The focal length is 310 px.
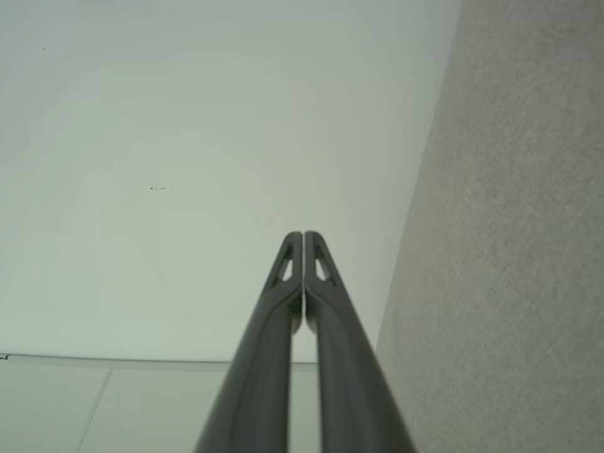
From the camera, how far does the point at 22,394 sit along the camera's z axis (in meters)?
0.80

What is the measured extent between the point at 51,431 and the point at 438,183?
1.03m

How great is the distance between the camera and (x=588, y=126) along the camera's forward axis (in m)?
0.14

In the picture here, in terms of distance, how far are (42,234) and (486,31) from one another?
955 mm

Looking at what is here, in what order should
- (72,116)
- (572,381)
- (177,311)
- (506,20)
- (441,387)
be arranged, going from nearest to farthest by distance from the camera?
(572,381), (506,20), (441,387), (72,116), (177,311)

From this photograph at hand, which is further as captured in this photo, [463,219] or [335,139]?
[335,139]

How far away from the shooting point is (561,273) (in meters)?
0.16

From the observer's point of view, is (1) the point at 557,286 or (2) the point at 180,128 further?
(2) the point at 180,128

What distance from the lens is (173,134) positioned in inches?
23.82

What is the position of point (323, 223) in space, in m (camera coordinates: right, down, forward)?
(0.049, -0.009, 0.722)

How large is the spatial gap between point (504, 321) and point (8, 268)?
113.0 centimetres

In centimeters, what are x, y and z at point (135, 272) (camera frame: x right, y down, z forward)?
(-44.2, 12.2, 80.9)

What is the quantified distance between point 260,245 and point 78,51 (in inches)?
20.47

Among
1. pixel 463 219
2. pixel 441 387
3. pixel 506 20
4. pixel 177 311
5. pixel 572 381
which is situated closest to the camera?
pixel 572 381

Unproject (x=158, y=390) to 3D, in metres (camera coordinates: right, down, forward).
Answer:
(-0.399, 0.455, 0.843)

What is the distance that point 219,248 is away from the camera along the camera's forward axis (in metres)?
0.77

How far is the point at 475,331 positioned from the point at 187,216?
2.074 ft

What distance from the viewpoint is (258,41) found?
0.51 meters

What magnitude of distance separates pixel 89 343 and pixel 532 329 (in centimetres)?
116.6

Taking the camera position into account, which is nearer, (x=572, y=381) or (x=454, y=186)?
(x=572, y=381)

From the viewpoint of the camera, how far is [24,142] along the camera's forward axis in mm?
611

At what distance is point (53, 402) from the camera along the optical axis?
791mm

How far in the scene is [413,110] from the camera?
1.858 feet
